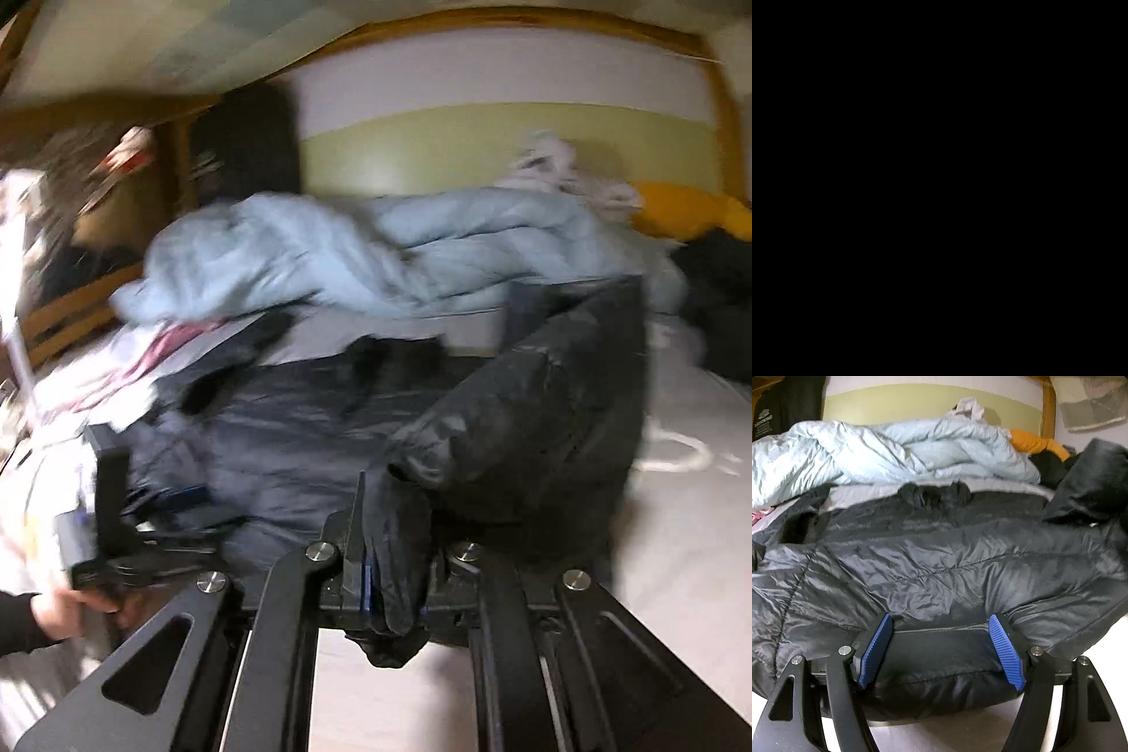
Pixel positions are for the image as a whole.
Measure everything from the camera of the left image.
camera depth of point (289, 172) (m):
1.062
depth of point (411, 571) (m):
0.071
viewer distance to point (468, 89) (m):
0.794
point (386, 602)-point (234, 383) closer to camera:
point (386, 602)
